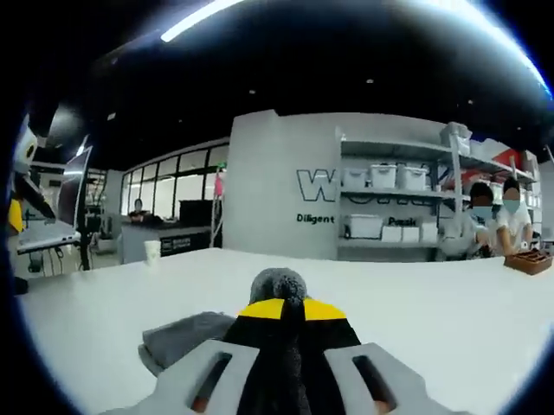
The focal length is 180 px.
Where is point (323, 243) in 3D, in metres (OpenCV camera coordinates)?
(0.505, 0.375, 2.526)

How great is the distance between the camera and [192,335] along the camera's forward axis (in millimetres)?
195

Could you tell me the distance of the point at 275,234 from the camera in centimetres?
271.6

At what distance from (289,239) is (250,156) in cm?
142.6

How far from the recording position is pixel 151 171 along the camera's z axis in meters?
4.311

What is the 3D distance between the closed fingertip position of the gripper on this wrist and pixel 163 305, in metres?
0.375

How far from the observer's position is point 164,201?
4.140 m

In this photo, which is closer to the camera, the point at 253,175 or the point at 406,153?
the point at 406,153

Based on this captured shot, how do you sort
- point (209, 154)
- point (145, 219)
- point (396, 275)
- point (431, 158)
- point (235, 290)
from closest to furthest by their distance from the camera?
point (235, 290) → point (396, 275) → point (431, 158) → point (145, 219) → point (209, 154)

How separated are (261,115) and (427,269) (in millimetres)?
2996

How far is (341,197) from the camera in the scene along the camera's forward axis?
96.03 inches

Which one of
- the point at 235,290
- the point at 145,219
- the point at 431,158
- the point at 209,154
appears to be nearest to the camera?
the point at 235,290

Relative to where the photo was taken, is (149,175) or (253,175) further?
(149,175)

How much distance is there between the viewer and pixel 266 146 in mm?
2686

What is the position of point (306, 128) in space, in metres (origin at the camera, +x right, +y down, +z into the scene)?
(0.302, -1.363, 2.593)

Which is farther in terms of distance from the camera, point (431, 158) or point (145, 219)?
point (145, 219)

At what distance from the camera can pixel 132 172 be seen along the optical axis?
4628mm

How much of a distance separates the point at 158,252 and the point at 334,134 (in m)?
2.637

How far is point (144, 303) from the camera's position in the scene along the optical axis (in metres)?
0.294

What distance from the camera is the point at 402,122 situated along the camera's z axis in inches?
84.94

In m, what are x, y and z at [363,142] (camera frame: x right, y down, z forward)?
(0.843, -0.830, 1.802)

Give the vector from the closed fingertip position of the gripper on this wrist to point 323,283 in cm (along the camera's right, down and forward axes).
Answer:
(10.6, 16.1, 43.5)

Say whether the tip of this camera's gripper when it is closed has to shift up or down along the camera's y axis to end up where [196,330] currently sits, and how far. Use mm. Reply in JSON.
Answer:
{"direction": "down", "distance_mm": 114}

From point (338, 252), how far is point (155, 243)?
2.205m

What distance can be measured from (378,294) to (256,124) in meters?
2.931

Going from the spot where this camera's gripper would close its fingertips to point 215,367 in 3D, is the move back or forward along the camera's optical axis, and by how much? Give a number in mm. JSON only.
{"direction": "back", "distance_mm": 78}

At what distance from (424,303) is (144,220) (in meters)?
3.194
